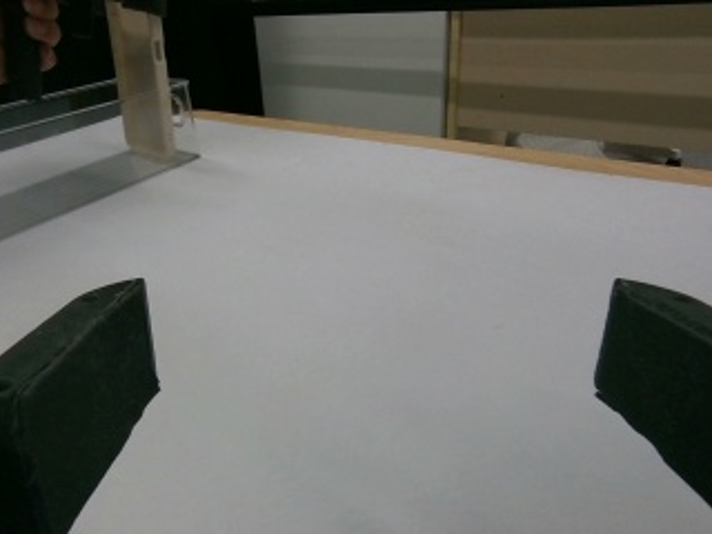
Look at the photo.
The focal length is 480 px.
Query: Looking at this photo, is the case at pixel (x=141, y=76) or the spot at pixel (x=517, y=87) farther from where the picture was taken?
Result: The spot at pixel (x=517, y=87).
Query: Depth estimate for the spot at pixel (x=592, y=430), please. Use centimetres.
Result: Around 18.5cm.
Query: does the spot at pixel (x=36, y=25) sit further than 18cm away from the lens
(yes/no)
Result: Yes.
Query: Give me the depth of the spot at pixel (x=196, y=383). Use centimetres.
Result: Around 21.3cm.
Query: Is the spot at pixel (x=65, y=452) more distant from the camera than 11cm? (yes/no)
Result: No.
